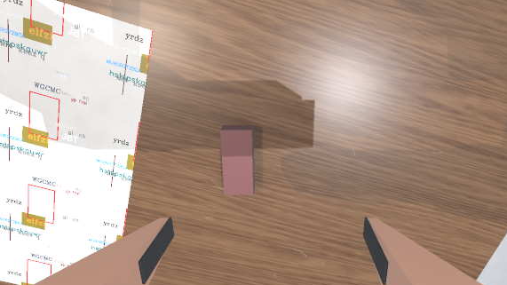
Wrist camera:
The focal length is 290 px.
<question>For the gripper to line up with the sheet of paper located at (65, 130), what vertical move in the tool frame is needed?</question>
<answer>Up: 21 mm</answer>
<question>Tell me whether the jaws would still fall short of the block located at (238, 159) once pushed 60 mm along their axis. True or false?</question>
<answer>True</answer>
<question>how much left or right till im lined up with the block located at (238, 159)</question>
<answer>Left: 32 mm</answer>
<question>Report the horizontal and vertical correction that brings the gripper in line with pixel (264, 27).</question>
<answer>Left: 8 mm, up: 105 mm</answer>
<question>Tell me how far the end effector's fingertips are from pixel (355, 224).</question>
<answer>160 mm</answer>
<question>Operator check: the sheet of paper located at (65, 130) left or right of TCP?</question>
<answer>Left</answer>
